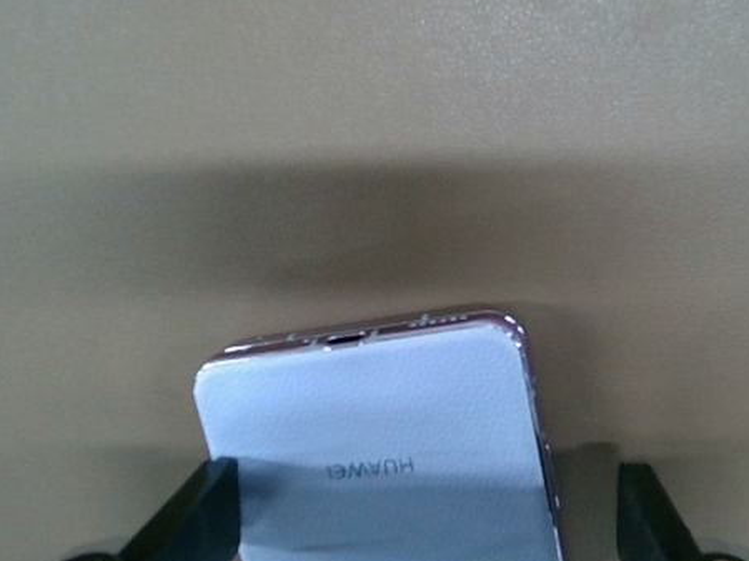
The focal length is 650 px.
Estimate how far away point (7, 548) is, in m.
0.16
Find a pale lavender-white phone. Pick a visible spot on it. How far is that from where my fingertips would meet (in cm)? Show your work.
Where the fingertips would meet: at (429, 477), depth ~ 16.4 cm
Pale lavender-white phone: at (385, 441), depth ~ 13.8 cm
Ahead = object depth - fingertip depth = 13.8 - 16.4 = -2.6 cm
Right of the fingertips ~ -0.8 cm
Down from the fingertips ~ -1.7 cm
Straight-line distance = sqrt(ahead**2 + right**2 + down**2) = sqrt((-2.6)**2 + (-0.8)**2 + (-1.7)**2) = 3.2 cm
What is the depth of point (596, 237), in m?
0.14
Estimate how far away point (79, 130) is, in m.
0.14
